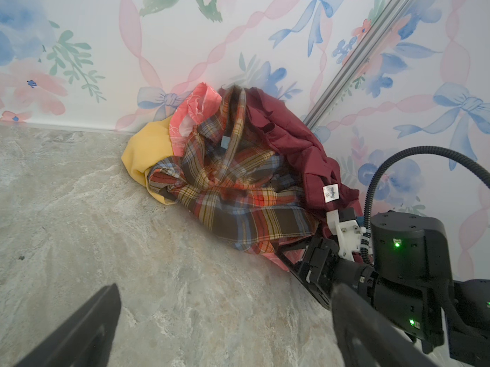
Operator: In the image, is the cloth at (199, 107) down or up with respect to the plaid shirt at (236, 184)?
Robot: up
Operator: Gripper fixed: must the cloth at (199, 107) move left to align with it? (yes/no)
Robot: no
Operator: Given the location of the maroon garment at (290, 137), what camera-frame translation (left/right, up/down, forward/back) would bring the plaid shirt at (236, 184) to it?
Robot: 9.3cm right; 7.3cm up; 2.1cm forward
Operator: Would moving the gripper ahead by 100cm carry its fingertips past the cloth at (199, 107)? (yes/no)
Robot: yes
